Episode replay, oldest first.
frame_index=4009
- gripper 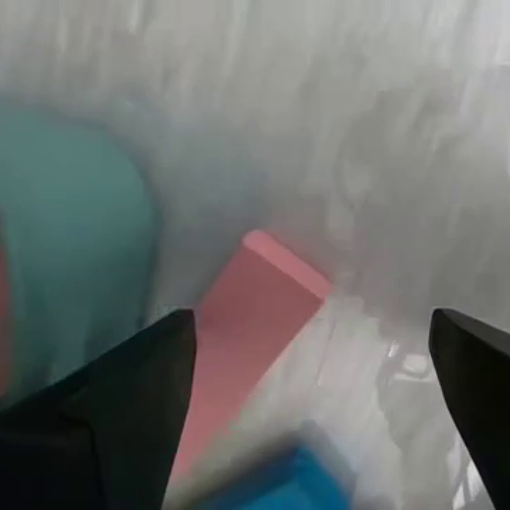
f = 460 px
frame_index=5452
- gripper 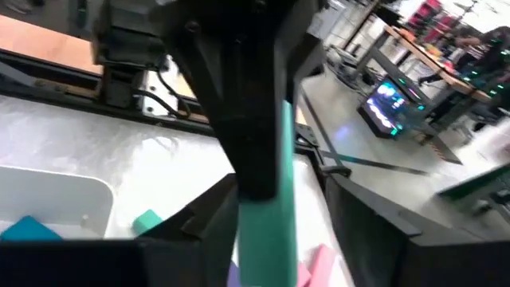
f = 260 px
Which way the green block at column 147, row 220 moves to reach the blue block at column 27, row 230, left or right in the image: left.
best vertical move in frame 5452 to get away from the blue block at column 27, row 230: up
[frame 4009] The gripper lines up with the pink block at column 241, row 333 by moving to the left.
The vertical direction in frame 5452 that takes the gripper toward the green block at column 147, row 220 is down.
